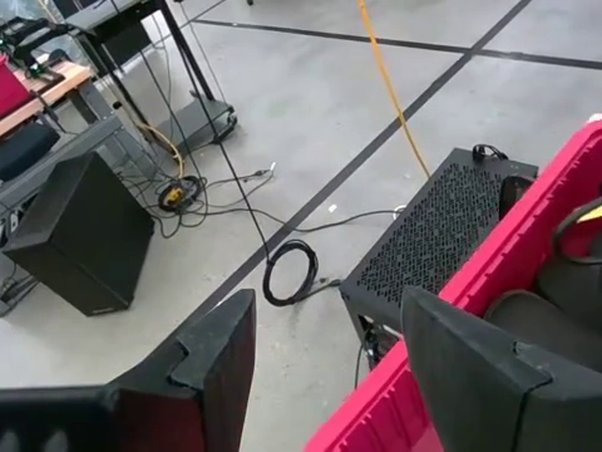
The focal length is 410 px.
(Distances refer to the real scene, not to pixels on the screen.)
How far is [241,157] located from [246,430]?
1.713 m

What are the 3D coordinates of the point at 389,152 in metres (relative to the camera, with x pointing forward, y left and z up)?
(2.285, -0.493, 0.411)

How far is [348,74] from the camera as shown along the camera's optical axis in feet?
9.828

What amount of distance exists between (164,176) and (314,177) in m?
1.168

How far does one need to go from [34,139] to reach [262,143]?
1.394 meters

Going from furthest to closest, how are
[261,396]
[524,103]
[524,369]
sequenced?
[524,103] > [261,396] > [524,369]

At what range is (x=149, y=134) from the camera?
2952 mm

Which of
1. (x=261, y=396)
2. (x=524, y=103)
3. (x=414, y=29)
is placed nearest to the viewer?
(x=261, y=396)

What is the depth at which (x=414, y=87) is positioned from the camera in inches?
101.82

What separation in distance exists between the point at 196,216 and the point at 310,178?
743mm

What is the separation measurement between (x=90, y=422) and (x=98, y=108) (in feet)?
9.616

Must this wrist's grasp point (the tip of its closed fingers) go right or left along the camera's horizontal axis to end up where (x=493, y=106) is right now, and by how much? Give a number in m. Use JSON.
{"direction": "right", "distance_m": 1.044}

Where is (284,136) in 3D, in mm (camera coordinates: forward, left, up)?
(2713, 115, 598)

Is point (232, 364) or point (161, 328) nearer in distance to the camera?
point (232, 364)

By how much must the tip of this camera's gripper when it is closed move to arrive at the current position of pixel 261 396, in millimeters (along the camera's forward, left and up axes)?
(1470, 163, -648)

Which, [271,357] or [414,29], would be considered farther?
[414,29]

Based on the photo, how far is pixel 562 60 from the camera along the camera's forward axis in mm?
2314

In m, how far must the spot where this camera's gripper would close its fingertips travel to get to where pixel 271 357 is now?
1.658

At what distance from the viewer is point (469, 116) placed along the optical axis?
223.6 centimetres

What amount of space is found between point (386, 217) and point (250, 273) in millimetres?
729

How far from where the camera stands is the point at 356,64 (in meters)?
3.050

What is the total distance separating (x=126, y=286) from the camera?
2.128m

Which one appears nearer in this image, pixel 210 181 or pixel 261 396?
pixel 261 396

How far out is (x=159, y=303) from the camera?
209.0cm

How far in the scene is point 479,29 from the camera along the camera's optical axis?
2793 mm

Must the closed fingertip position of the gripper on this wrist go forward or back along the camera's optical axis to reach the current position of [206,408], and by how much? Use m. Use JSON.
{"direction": "back", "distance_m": 0.047}

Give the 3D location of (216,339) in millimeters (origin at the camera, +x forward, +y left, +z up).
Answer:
(73, 15, -21)
